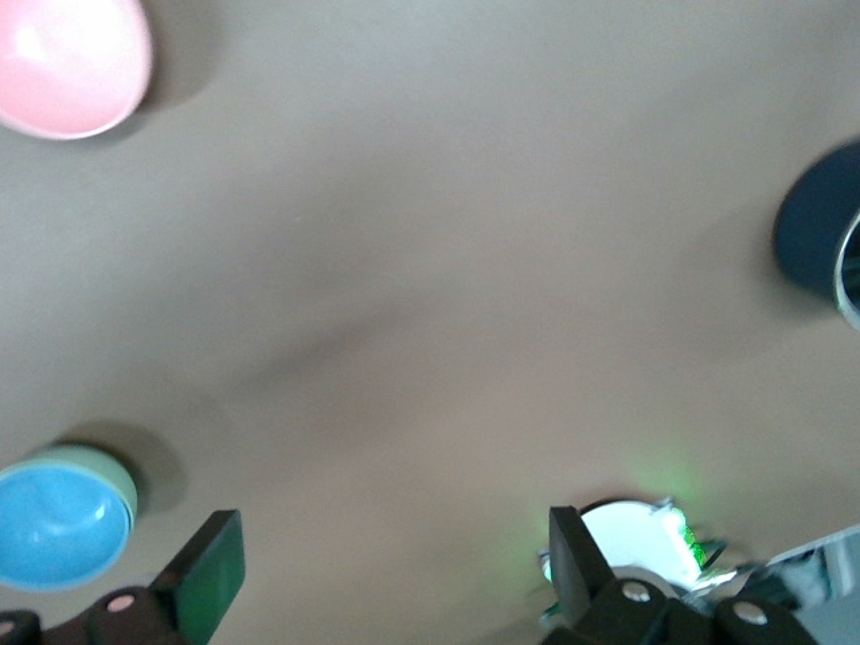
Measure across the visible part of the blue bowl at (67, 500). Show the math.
Actual size ≈ 14.7 cm
Opposite edges: (68, 446), (68, 587)
Apparent size = 587 - 446 = 141 px
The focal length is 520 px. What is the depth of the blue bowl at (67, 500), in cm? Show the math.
Distance = focal length · actual size / apparent size = 520 · 14.7 / 141 = 54.2 cm
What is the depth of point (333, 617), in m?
0.708
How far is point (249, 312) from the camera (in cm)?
49.5
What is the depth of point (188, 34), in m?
0.389
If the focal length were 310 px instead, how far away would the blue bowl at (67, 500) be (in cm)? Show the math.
Distance = focal length · actual size / apparent size = 310 · 14.7 / 141 = 32.3 cm
